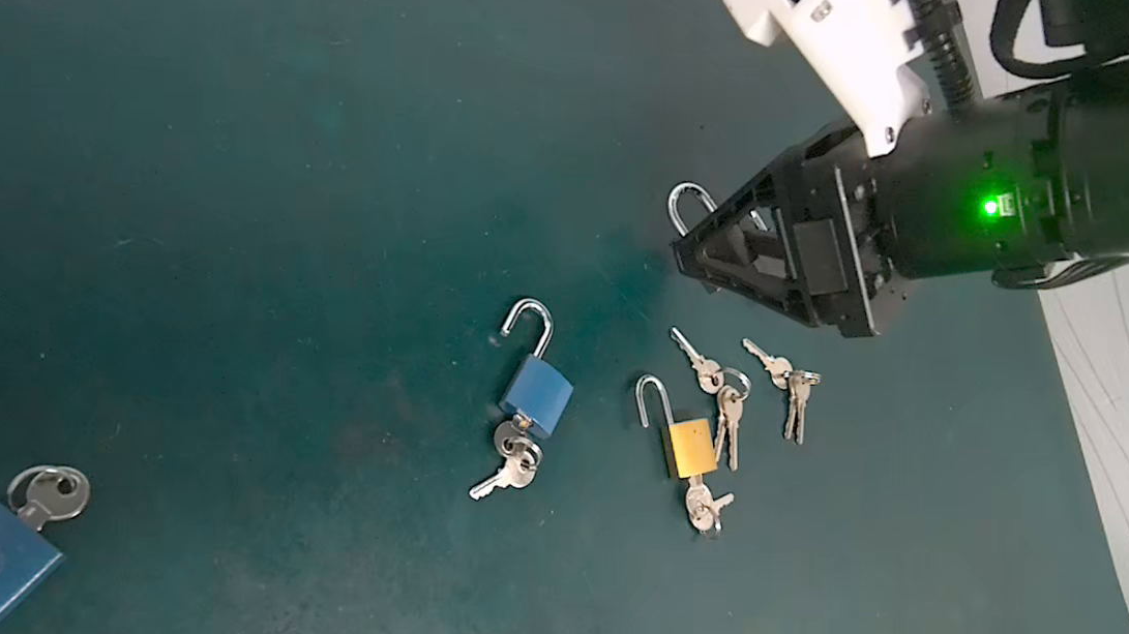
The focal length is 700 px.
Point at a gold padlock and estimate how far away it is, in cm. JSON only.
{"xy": [687, 444], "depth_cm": 33.1}
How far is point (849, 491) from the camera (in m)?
0.408
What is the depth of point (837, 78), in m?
0.251
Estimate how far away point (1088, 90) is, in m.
0.197
